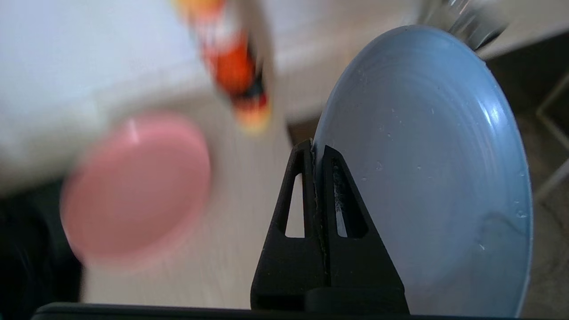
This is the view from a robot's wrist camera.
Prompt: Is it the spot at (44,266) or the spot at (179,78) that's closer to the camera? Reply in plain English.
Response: That would be the spot at (44,266).

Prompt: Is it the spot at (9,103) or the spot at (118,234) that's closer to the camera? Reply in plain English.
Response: That would be the spot at (118,234).

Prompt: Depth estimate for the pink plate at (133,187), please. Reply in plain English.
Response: It's about 40.8 centimeters away.

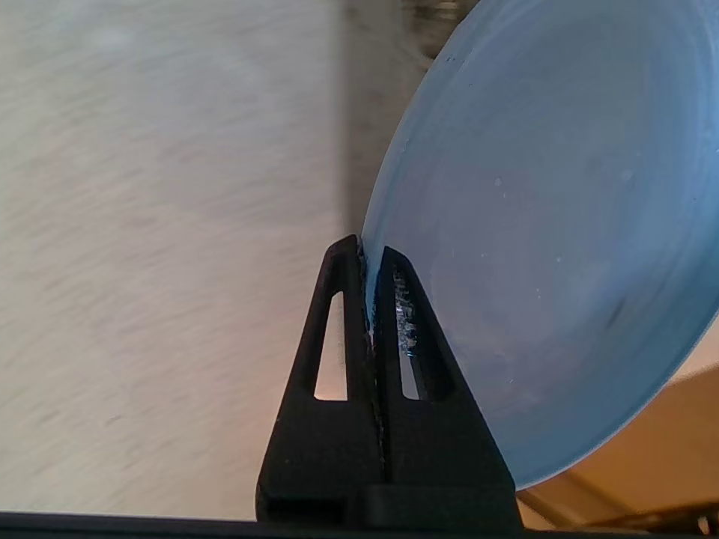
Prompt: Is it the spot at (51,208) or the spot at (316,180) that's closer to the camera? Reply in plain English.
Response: That would be the spot at (51,208).

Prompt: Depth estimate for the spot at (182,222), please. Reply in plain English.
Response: It's about 23.6 centimeters away.

